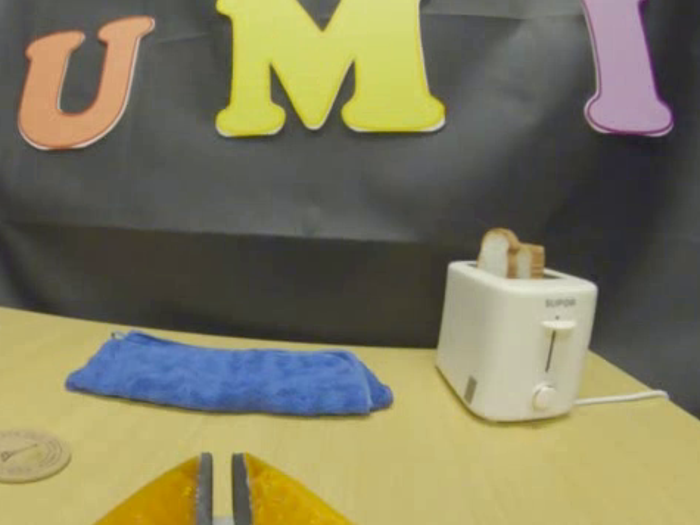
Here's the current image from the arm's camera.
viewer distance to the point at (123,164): 727mm
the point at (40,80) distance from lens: 754mm
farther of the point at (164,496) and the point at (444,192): The point at (444,192)
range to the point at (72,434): 346mm
